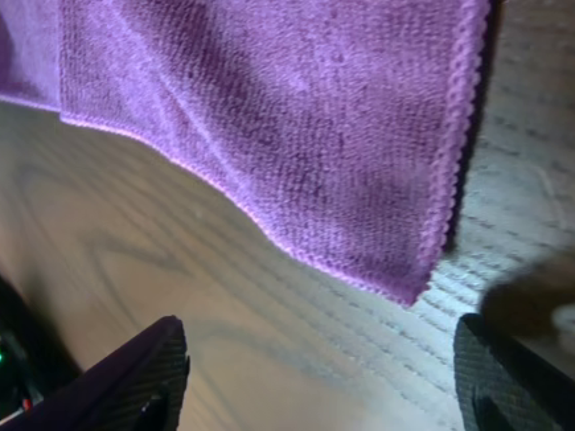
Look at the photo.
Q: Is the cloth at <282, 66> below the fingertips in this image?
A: No.
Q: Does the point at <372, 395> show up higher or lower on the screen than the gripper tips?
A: Lower.
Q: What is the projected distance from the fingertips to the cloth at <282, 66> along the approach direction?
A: 3.6 cm.
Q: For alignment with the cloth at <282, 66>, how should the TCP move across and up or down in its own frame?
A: Left: 0.8 cm and up: 5.5 cm.
